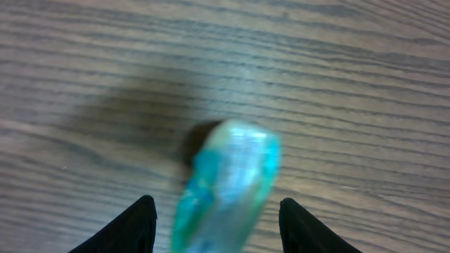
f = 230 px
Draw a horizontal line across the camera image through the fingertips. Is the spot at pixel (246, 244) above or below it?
below
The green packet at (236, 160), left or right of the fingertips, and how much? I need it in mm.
right 8 mm
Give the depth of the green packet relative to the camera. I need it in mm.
127 mm
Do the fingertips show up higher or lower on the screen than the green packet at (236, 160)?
lower
